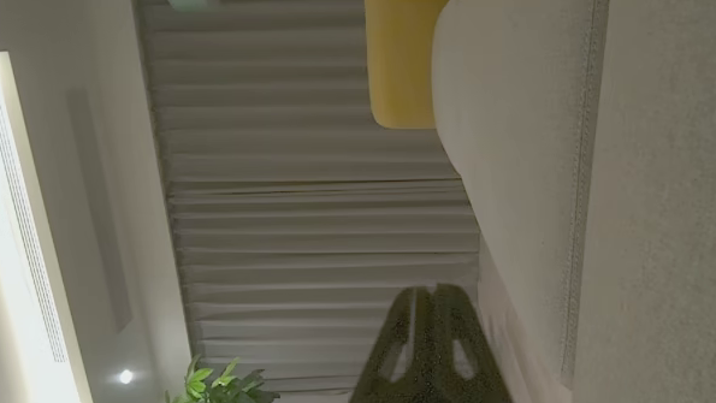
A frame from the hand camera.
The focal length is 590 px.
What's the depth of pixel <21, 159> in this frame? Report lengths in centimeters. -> 305.8 centimeters
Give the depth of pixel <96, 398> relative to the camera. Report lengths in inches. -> 141.9 inches
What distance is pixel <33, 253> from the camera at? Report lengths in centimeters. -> 314.3 centimeters
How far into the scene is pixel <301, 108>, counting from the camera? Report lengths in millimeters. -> 3759 millimeters
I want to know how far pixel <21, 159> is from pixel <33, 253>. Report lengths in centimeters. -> 46.9 centimeters
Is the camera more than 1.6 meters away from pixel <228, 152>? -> Yep
